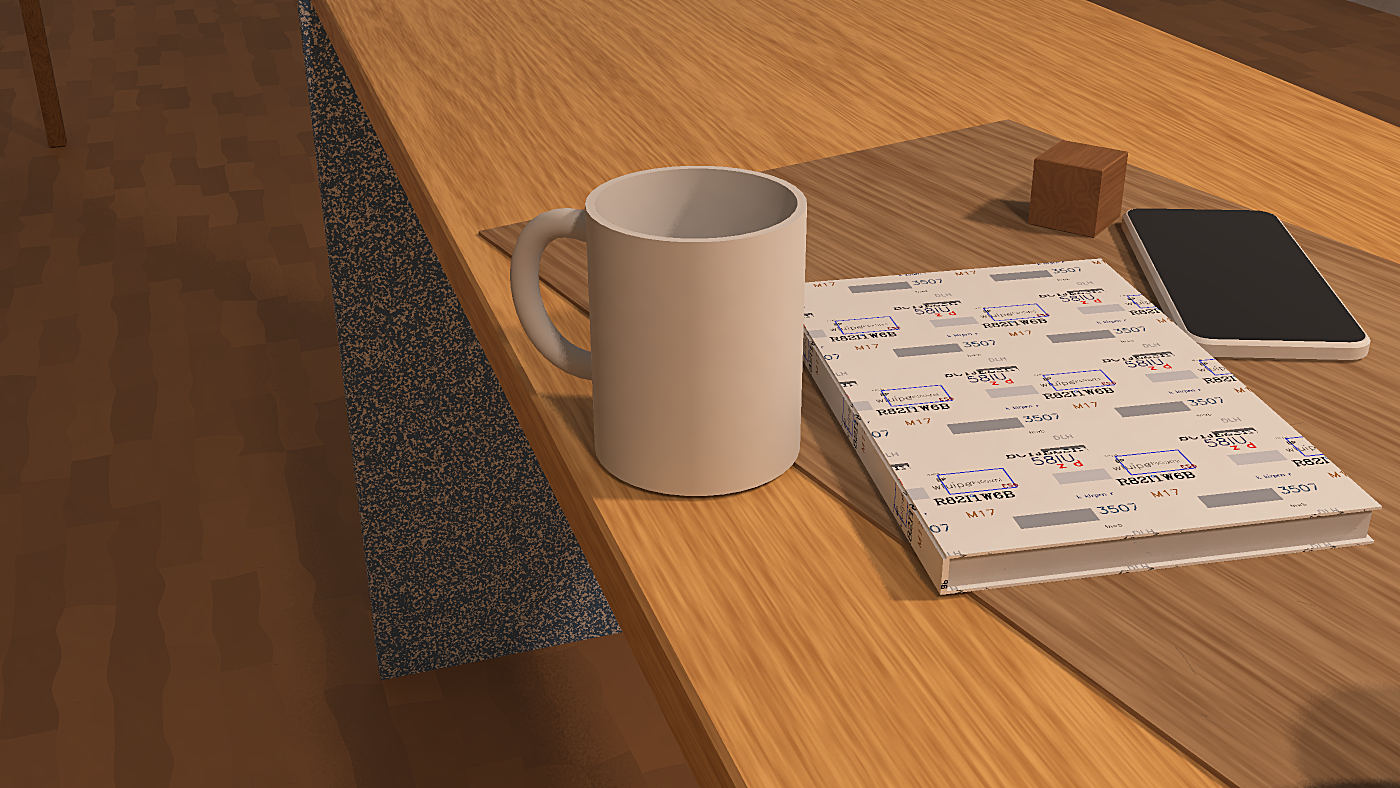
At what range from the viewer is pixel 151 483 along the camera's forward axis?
191.1cm

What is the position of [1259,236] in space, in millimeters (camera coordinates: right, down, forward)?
(248, -70, 686)

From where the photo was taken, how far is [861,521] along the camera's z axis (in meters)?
0.49

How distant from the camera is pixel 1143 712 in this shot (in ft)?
1.33

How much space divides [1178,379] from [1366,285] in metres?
0.16

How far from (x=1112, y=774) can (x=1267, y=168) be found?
0.50 meters

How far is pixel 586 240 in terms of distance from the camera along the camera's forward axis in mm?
516

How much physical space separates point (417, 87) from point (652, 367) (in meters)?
0.51

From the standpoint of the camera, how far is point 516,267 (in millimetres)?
534

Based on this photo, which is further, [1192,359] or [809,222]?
[809,222]

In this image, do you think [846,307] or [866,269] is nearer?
[846,307]

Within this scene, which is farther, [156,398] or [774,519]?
[156,398]

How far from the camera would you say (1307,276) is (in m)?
0.65

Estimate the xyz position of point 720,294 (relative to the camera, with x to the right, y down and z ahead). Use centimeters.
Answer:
(0.6, -3.0, 47.3)

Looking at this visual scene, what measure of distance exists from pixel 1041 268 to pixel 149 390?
1.75 m

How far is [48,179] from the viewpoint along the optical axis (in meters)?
2.92

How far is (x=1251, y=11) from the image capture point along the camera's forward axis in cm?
408.1
